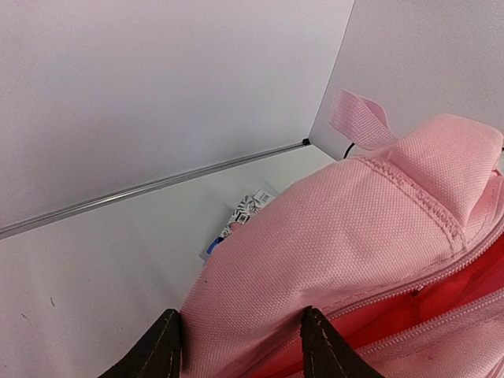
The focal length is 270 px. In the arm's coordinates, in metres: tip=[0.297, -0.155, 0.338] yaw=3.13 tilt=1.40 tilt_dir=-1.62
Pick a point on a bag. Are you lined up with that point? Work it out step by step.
Bag: at (383, 240)
Going straight down, the gripper lands at: (246, 319)
Gap right in the image ≈ 0.036 m
Gap up in the image ≈ 0.006 m
Image right, in the arm's axes = (cos(yaw), sin(yaw)) = (cos(3.13), sin(3.13)) = (-1.000, 0.012)
Image up, in the arm's axes = (-sin(yaw), cos(yaw)) = (-0.012, -1.000)
Move = gap right × image right + gap up × image up = 0.036 × (-1.000, 0.012) + 0.006 × (-0.012, -1.000) = (-0.036, -0.006) m
New position = tip + move = (0.297, -0.155) + (-0.036, -0.006) = (0.261, -0.161) m
Length of the move = √((-0.036)² + (-0.006)²) = 0.036 m
Lined up (within 0.02 m)? 0.036 ≥ 0.02, so no
